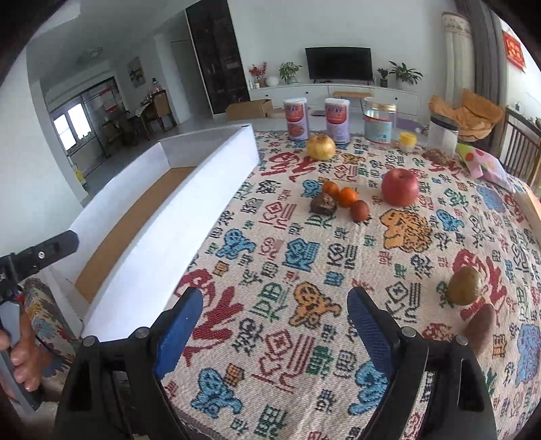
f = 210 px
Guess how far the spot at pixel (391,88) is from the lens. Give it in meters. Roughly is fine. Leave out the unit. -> 1.80
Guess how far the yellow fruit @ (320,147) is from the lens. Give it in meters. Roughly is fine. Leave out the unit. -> 0.41
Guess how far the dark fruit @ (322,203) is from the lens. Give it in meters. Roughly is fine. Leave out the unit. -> 0.30
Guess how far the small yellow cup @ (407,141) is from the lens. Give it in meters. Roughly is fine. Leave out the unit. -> 0.40
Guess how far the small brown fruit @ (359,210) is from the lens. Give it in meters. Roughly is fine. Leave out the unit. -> 0.28
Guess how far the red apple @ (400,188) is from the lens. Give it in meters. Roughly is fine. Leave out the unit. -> 0.27
